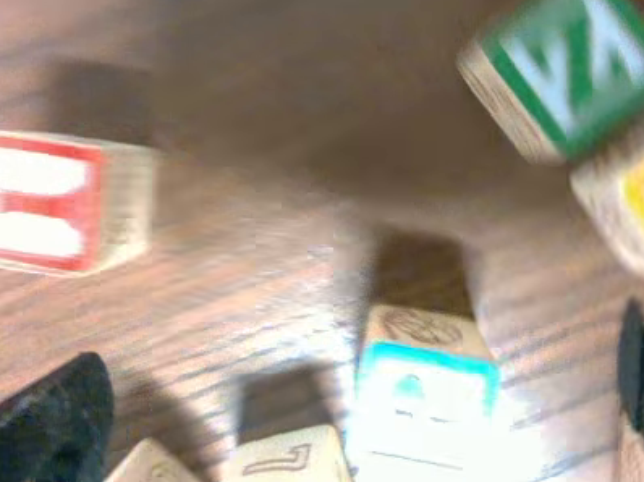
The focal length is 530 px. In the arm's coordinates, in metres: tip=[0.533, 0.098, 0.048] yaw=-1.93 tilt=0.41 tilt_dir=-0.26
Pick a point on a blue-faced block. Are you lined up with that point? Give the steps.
Blue-faced block: at (426, 384)
Going straight down, the gripper lands at: (358, 349)
Offset right in the image ≈ 0.015 m
Offset up in the image ≈ -0.007 m
Image right, in the arm's axes = (cos(yaw), sin(yaw)) = (cos(-1.93), sin(-1.93)) = (-0.352, -0.936)
Image up, in the arm's axes = (-sin(yaw), cos(yaw)) = (0.936, -0.352)
Move = offset right · image right + offset up · image up = 0.015 · (-0.352, -0.936) + (-0.007) · (0.936, -0.352) = (-0.012, -0.012) m
Target = tip + move = (0.533, 0.098) + (-0.012, -0.012) = (0.521, 0.086) m
Length of the move = √((-0.012)² + (-0.012)²) = 0.017 m
Lined up (within 0.02 m)? 0.017 < 0.02, so yes
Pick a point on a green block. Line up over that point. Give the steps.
Green block: at (565, 62)
Going straight down, the gripper lands at: (358, 349)
Offset right in the image ≈ 0.044 m
Offset up in the image ≈ 0.063 m
Image right, in the arm's axes = (cos(yaw), sin(yaw)) = (cos(-1.93), sin(-1.93)) = (-0.352, -0.936)
Image up, in the arm's axes = (-sin(yaw), cos(yaw)) = (0.936, -0.352)
Move = offset right · image right + offset up · image up = 0.044 · (-0.352, -0.936) + 0.063 · (0.936, -0.352) = (0.043, -0.063) m
Target = tip + move = (0.533, 0.098) + (0.043, -0.063) = (0.576, 0.035) m
Length of the move = √(0.043² + (-0.063)²) = 0.076 m
Lined up to begin with (within 0.02 m)? 0.076 ≥ 0.02, so no
